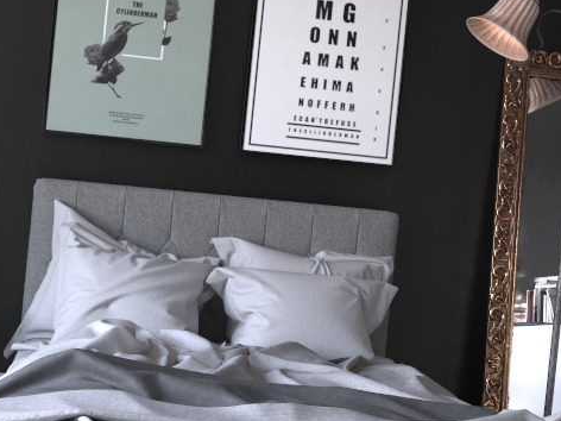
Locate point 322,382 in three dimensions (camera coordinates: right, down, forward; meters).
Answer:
(0.14, 0.60, 3.68)

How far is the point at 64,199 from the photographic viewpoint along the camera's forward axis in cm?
496

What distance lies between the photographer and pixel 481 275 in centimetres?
550

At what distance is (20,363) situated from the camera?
3728mm

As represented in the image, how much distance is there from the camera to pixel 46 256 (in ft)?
16.2

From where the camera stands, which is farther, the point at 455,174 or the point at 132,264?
the point at 455,174

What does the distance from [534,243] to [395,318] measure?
0.80 meters

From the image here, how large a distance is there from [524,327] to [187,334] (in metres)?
2.09

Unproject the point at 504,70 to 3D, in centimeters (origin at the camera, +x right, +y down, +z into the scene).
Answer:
(114, -71, 546)

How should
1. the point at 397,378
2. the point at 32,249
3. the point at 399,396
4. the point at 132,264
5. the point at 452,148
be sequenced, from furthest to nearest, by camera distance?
the point at 452,148 > the point at 32,249 > the point at 132,264 > the point at 397,378 > the point at 399,396

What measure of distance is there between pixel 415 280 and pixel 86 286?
1800mm

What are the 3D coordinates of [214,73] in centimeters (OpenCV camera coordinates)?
(-33, -68, 522)

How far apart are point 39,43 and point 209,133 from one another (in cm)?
94

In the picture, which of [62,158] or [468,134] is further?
[468,134]

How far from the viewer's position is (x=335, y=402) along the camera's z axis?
129 inches

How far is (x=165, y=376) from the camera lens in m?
3.12

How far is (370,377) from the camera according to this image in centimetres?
406

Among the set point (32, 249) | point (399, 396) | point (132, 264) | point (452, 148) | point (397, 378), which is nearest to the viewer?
point (399, 396)

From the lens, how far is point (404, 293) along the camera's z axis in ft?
17.8

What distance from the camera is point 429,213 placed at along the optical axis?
544cm

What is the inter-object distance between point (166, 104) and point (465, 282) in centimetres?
178

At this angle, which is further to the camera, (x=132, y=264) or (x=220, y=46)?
(x=220, y=46)

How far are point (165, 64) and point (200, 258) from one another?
0.97 m
